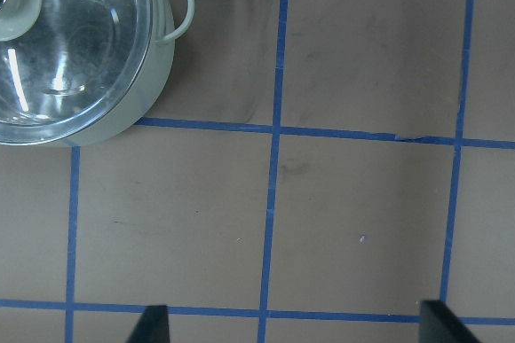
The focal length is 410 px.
Tell me how far into the scene the lid at (x=64, y=12) sits, measured from the camera. No need to be exact. Reply in plain English.
Answer:
The distance between the lens and the lid at (x=64, y=12) is 40 cm.
Tell me how to nudge the arm so it's aiming right at the lid at (x=64, y=12). No need to be exact. Reply in plain English.
Answer:
Before approaching the lid at (x=64, y=12), the arm must first move 20 cm left and 18 cm up.
